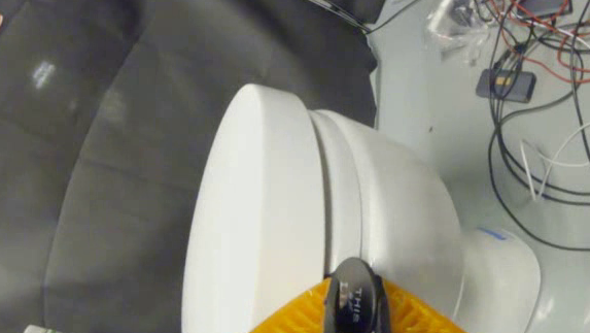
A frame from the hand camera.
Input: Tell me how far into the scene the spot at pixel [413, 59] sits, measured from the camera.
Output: The depth is 79.3cm.
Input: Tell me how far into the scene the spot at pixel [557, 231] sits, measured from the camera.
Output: The depth is 34.5cm.
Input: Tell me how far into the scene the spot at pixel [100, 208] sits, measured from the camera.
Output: The depth is 60.2cm.
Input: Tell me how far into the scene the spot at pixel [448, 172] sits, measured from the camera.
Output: The depth is 59.2cm.
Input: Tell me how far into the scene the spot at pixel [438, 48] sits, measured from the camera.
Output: The depth is 70.8cm.
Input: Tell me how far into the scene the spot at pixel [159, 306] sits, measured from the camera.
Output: The depth is 60.4cm.
